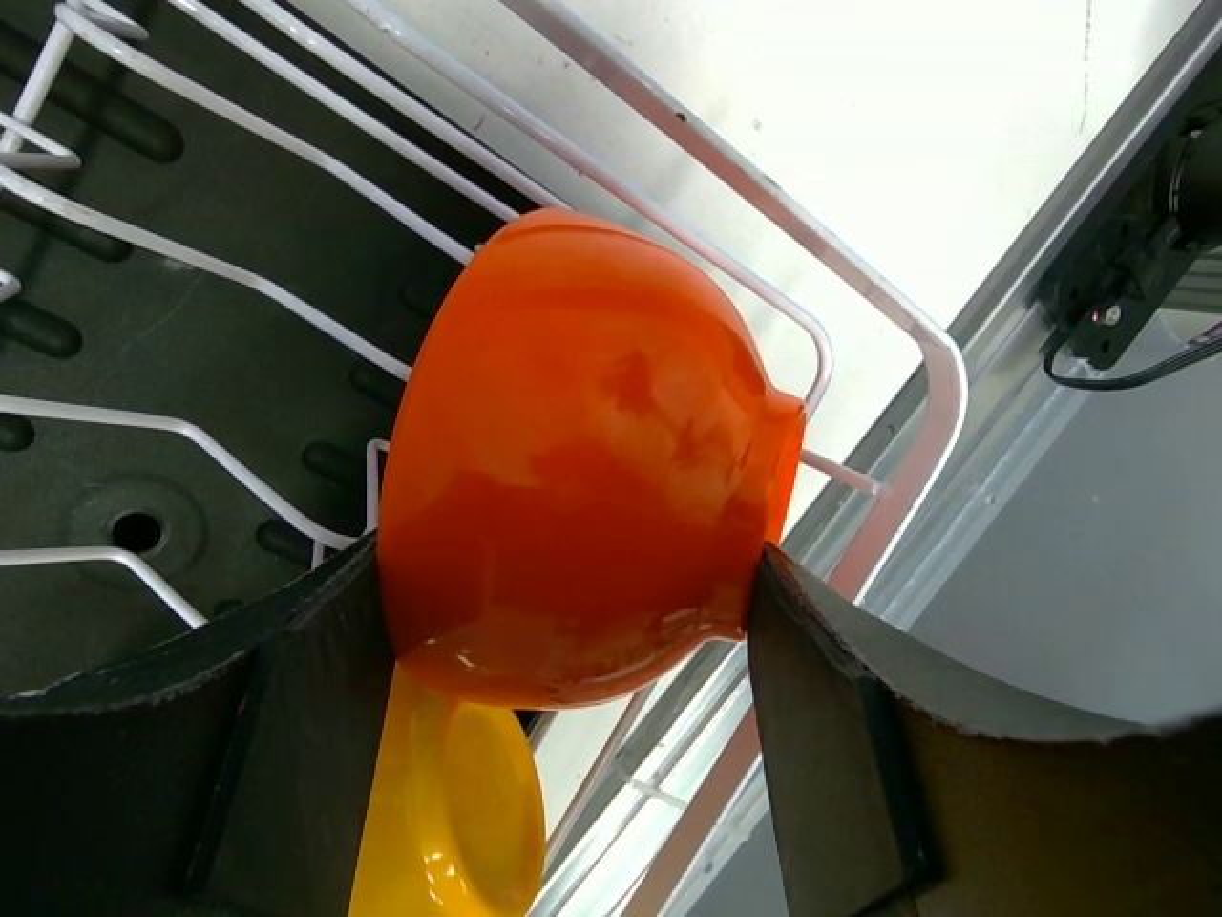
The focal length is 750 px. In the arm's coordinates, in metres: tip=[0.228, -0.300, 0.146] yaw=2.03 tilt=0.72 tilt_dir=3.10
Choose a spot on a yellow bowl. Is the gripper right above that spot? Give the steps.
Yellow bowl: pixel (455, 835)
Going straight down, the gripper lands at: (578, 552)
Offset right in the image ≈ -0.028 m
Offset up in the image ≈ -0.056 m
Image right, in the arm's axes = (cos(yaw), sin(yaw)) = (cos(2.03), sin(2.03)) = (-0.443, 0.896)
Image up, in the arm's axes = (-sin(yaw), cos(yaw)) = (-0.896, -0.443)
Move = offset right × image right + offset up × image up = -0.028 × (-0.443, 0.896) + (-0.056) × (-0.896, -0.443) = (0.063, 0.000) m
Target = tip + move = (0.228, -0.300) + (0.063, 0.000) = (0.291, -0.300) m
Distance to move = √(0.063² + 0.000²) = 0.063 m
Lined up (within 0.02 m)? 0.063 ≥ 0.02, so no
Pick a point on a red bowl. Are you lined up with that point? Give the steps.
Red bowl: pixel (596, 447)
Going straight down, the gripper lands at: (578, 552)
Offset right in the image ≈ -0.004 m
Offset up in the image ≈ 0.025 m
Image right, in the arm's axes = (cos(yaw), sin(yaw)) = (cos(2.03), sin(2.03)) = (-0.443, 0.896)
Image up, in the arm's axes = (-sin(yaw), cos(yaw)) = (-0.896, -0.443)
Move = offset right × image right + offset up × image up = -0.004 × (-0.443, 0.896) + 0.025 × (-0.896, -0.443) = (-0.021, -0.015) m
Target = tip + move = (0.228, -0.300) + (-0.021, -0.015) = (0.207, -0.315) m
Distance to move = √((-0.021)² + (-0.015)²) = 0.026 m
Lined up (within 0.02 m)? 0.026 ≥ 0.02, so no
